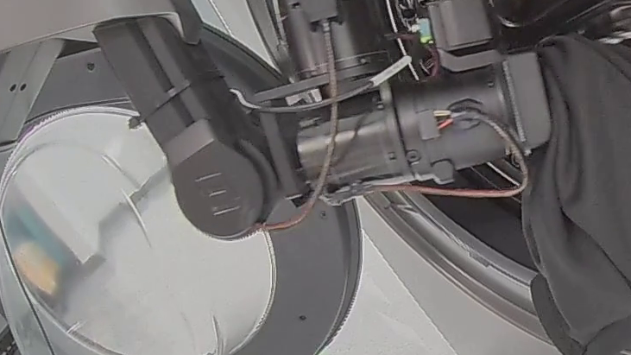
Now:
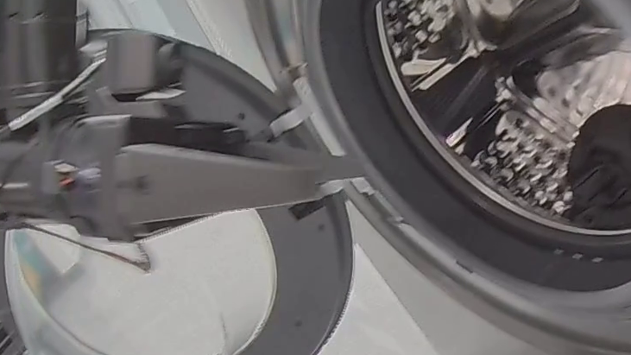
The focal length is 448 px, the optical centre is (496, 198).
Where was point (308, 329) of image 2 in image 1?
[313, 324]
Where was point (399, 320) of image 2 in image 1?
[413, 314]
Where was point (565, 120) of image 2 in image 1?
hidden
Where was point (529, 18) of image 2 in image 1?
out of view
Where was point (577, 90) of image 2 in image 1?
hidden
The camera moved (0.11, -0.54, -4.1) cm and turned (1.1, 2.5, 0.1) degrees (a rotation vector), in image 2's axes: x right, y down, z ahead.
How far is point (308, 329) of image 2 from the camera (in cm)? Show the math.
Match in image 1: (313, 324)
Lens distortion: too large to triangulate
Depth: about 47.2 cm
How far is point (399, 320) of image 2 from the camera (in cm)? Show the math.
Match in image 1: (413, 314)
Lens distortion: small
Corrected for the turn = (413, 314) rotated by (-1.1, -2.5, -0.1) degrees = (392, 324)
Parallax in x = 392 - 399 = -7 px, too small to triangulate
Depth: about 86.6 cm
